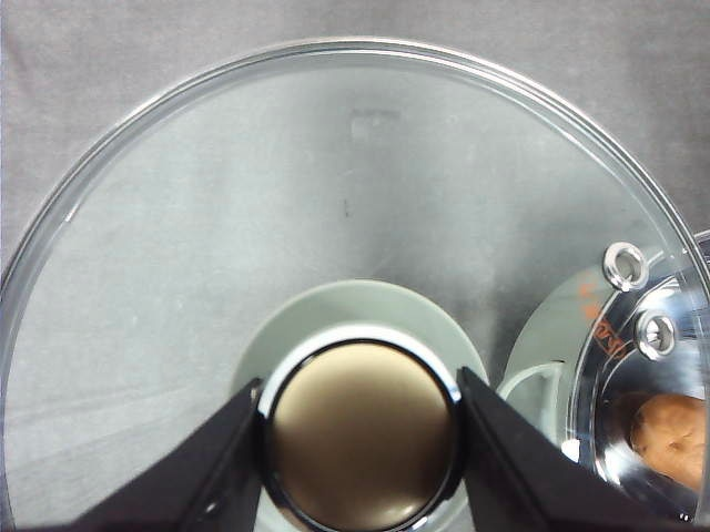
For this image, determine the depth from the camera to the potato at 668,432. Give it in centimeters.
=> About 30.5cm
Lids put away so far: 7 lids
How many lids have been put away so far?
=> So far, 7 lids have been put away.
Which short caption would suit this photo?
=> A robot gripper holds a clear round lid by its knob above a grey cloth.
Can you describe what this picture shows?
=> Black gripper fingers are around the knob of a transparent lid, with a pale green round item beneath it and a shiny metal container holding a brown object at the right.
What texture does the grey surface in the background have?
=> A woven, fabric-like texture
